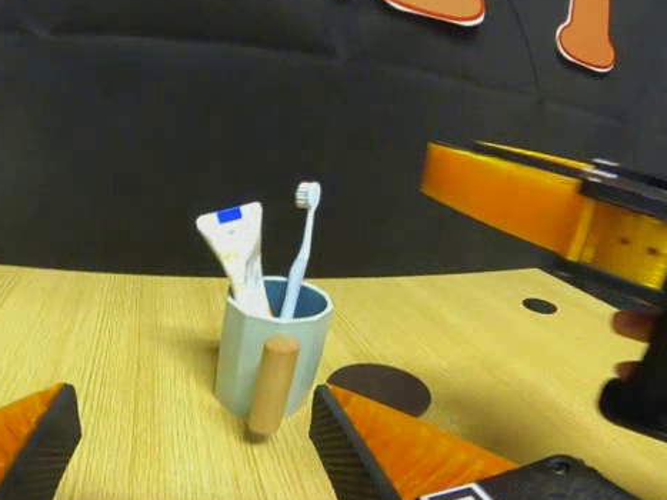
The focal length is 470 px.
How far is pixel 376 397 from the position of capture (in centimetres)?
39.0

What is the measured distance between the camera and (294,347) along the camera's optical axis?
11.02 inches

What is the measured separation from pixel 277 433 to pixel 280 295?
0.421 ft

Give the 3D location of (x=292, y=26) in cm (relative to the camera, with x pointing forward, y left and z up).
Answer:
(44.7, 3.1, 27.5)

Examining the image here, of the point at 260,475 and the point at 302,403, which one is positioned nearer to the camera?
the point at 260,475

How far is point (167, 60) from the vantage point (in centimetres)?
41.8

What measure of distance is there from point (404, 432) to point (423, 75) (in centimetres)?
51.9

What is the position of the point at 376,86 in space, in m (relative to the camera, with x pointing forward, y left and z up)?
(0.520, -0.061, 0.217)

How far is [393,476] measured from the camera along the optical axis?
102mm

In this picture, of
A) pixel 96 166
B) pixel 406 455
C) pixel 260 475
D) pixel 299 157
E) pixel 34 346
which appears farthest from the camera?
pixel 299 157

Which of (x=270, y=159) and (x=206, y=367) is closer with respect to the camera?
(x=206, y=367)

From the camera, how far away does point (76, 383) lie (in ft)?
1.04

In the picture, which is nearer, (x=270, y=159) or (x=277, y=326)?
(x=277, y=326)

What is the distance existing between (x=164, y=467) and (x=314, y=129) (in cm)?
42.6

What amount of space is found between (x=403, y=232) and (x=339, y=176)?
14.5cm

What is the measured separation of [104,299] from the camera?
0.46m

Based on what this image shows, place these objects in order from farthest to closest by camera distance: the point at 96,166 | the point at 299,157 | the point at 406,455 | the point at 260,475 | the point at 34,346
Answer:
the point at 299,157, the point at 96,166, the point at 34,346, the point at 260,475, the point at 406,455

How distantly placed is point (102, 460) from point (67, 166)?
361 mm

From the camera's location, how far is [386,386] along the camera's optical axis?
0.41m

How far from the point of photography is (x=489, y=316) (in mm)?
599

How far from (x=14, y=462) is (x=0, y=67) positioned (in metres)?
0.47

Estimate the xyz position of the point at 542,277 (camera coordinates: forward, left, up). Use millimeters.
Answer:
(779, -389, -68)

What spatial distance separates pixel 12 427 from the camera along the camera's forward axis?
0.308 feet
